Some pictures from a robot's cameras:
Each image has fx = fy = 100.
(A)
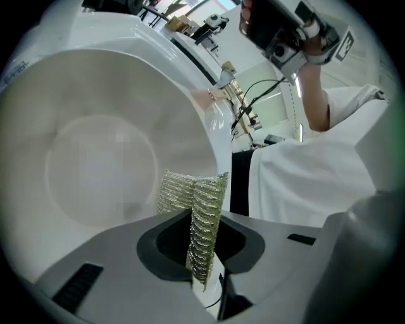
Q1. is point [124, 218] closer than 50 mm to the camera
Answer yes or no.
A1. No.

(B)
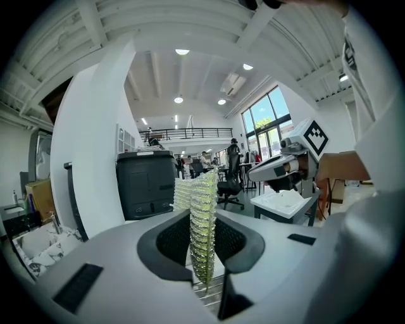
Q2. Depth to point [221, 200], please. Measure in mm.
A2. Looks like 1683 mm.

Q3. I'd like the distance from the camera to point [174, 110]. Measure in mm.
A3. Somewhere near 5445 mm.

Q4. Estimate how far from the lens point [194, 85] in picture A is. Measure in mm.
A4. Point [194, 85] in picture A sits about 198 mm away.

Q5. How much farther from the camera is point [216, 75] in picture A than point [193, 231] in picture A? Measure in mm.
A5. Looks like 365 mm.

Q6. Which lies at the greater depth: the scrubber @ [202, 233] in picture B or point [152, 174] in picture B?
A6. Point [152, 174] in picture B is the farther one.

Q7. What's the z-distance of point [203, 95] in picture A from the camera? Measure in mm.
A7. Its depth is about 176 mm.

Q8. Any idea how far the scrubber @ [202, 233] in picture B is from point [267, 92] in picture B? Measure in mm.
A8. 6286 mm

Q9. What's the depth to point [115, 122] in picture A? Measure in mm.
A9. That's 125 mm.

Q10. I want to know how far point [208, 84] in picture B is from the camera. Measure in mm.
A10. Around 4389 mm.

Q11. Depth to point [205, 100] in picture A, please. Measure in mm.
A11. About 178 mm.

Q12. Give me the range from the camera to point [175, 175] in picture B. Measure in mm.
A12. About 859 mm.

